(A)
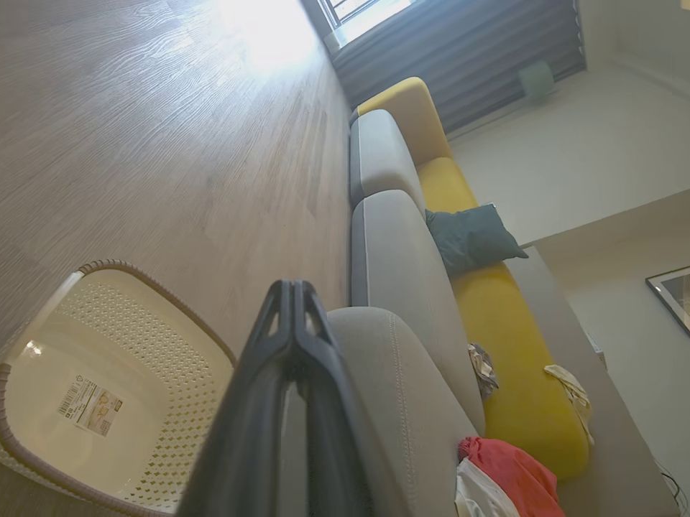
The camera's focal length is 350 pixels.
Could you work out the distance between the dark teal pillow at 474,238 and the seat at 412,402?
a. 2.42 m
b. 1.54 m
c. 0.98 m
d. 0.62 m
b. 1.54 m
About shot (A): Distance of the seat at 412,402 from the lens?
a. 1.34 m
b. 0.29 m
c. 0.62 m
c. 0.62 m
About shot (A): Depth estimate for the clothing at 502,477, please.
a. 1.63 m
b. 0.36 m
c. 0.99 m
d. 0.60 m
d. 0.60 m
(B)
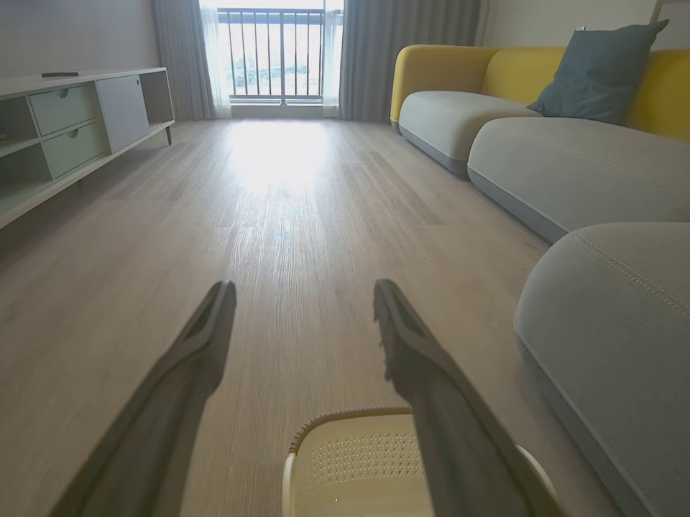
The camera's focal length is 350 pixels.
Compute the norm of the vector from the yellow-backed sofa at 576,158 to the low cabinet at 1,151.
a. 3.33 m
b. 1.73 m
b. 1.73 m
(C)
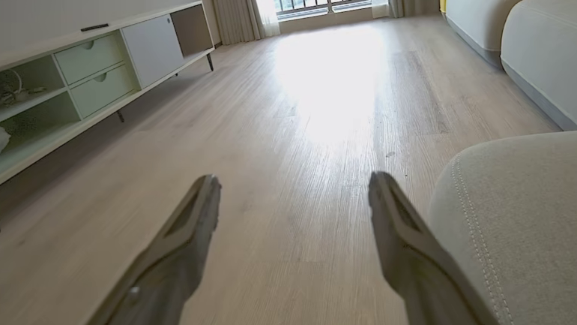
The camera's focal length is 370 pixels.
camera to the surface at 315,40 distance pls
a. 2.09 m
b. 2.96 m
b. 2.96 m
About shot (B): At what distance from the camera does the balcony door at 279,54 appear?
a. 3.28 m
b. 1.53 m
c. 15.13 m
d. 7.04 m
a. 3.28 m
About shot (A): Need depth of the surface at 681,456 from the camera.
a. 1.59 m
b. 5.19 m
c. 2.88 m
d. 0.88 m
a. 1.59 m
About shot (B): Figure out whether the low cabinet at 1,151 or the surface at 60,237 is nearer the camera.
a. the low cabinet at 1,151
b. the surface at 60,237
a. the low cabinet at 1,151
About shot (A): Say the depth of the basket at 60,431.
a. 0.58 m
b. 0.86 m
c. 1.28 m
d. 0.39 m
d. 0.39 m
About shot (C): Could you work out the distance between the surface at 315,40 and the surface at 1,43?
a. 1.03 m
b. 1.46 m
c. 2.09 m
c. 2.09 m
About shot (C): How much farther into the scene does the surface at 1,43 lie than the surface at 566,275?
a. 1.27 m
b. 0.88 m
a. 1.27 m
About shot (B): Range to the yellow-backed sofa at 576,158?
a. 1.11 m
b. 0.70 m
a. 1.11 m
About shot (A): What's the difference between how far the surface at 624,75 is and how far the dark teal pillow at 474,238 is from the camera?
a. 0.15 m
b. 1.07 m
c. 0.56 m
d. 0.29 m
b. 1.07 m
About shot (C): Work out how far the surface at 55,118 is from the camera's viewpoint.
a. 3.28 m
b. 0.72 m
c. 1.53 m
c. 1.53 m
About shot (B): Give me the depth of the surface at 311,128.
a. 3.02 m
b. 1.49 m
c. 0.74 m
a. 3.02 m
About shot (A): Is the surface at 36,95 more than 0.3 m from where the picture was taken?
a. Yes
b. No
a. Yes
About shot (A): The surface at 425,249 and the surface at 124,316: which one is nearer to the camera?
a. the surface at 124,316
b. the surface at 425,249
a. the surface at 124,316
